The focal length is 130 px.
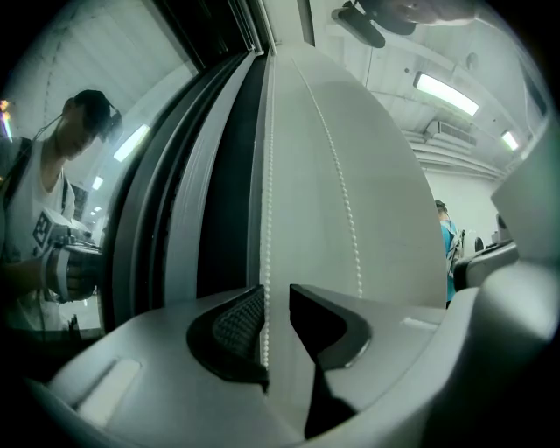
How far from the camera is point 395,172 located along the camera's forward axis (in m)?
0.139

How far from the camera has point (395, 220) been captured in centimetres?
12.8
